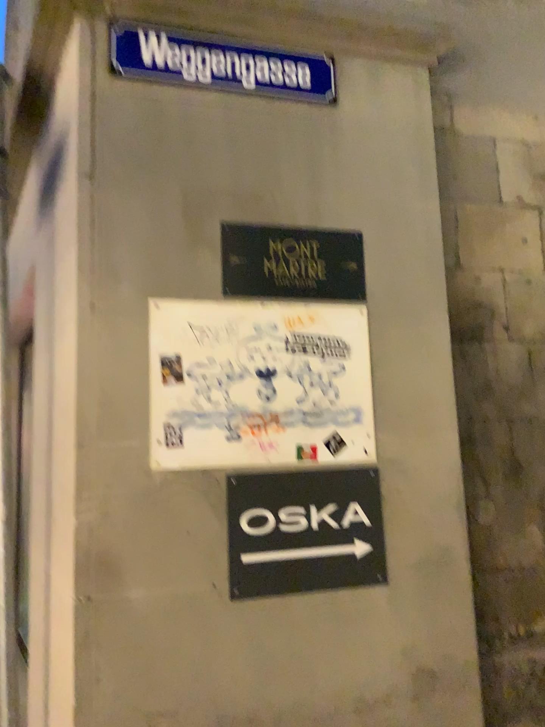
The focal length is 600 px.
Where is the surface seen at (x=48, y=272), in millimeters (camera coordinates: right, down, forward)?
(-906, -337, 2447)

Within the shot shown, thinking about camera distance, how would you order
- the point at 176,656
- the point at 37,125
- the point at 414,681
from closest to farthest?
the point at 176,656 → the point at 414,681 → the point at 37,125

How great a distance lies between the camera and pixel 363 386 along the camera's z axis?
7.20 feet

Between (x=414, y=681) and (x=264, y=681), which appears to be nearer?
(x=264, y=681)

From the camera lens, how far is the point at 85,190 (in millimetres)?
2033

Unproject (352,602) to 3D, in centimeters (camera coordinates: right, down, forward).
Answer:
(28, 84, 206)

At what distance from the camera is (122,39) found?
2.14 metres

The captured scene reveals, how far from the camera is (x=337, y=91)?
2.37 m

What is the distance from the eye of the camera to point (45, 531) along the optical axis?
2326 millimetres

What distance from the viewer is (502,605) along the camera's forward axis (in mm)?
2318

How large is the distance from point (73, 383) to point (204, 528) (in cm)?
63

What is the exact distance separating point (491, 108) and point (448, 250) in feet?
2.40

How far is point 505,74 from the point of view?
2752mm

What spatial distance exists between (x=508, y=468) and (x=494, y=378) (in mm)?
368

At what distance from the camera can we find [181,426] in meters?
1.99

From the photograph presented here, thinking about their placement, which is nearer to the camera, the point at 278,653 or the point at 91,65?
the point at 278,653

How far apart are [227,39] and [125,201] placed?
0.76 meters

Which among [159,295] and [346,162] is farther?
[346,162]

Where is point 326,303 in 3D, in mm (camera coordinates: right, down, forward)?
(202, -190, 2207)

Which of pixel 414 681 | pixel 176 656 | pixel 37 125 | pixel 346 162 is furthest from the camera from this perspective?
pixel 37 125

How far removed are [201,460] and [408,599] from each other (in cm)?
89

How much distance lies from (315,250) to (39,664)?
1.84m

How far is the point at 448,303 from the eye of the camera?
244cm
